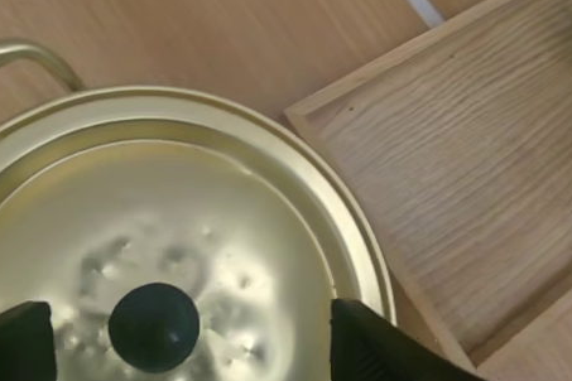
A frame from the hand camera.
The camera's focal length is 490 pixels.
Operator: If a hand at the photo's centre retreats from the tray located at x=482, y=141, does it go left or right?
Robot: Left.
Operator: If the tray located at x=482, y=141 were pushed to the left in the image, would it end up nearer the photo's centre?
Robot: Yes.
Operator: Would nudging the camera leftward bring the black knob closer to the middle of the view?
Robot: Yes.
